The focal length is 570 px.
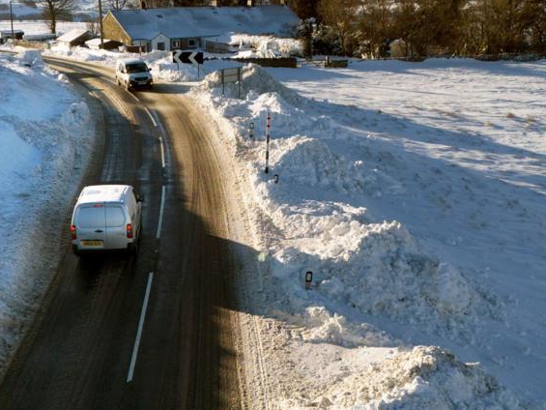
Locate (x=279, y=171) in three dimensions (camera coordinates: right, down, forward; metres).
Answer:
(0.17, -1.19, 20.59)

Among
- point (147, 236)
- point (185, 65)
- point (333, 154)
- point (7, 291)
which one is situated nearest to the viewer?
point (7, 291)

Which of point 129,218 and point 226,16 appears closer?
point 129,218

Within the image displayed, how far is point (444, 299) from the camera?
14.1 m

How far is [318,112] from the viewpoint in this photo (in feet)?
115

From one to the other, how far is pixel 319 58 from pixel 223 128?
131 ft

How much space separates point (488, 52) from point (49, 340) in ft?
208

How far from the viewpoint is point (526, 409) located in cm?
1066

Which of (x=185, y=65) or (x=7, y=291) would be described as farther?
(x=185, y=65)

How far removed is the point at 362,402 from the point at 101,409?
4.40 m

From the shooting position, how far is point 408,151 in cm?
2956

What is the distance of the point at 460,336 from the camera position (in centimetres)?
1350

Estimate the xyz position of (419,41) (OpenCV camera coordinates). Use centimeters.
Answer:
(1550, -1772, 6460)

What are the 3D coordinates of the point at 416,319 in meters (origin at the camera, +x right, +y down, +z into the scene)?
(3.16, 2.59, 13.47)

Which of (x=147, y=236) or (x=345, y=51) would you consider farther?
(x=345, y=51)

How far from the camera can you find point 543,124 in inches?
1488

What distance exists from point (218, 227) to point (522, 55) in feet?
187

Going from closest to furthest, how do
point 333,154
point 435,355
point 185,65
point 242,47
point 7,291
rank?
point 435,355 < point 7,291 < point 333,154 < point 185,65 < point 242,47

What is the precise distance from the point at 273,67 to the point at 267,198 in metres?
39.7

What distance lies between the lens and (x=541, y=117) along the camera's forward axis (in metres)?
39.6

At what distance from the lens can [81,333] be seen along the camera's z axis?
38.0 ft

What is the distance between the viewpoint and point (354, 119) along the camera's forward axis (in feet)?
116

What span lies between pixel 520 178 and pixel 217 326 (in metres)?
19.5
